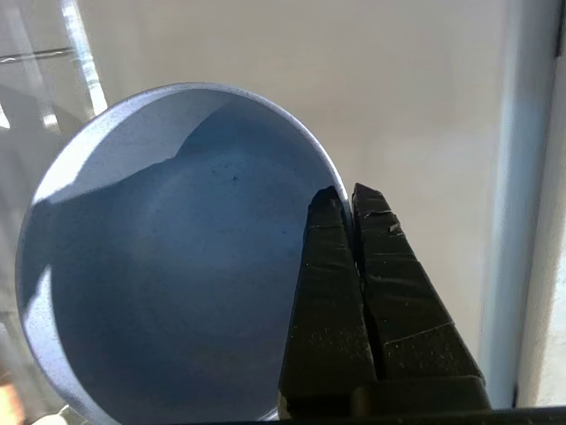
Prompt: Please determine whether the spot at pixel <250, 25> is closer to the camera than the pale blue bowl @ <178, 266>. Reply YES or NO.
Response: NO.

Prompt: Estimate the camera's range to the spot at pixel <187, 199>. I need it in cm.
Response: 17.8

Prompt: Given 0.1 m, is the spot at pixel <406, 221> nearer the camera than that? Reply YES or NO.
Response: NO.

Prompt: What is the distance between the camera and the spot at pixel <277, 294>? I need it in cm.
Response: 17.0

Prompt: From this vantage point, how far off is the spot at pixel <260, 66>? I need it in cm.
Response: 23.9

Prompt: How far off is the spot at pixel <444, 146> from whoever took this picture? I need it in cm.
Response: 22.2

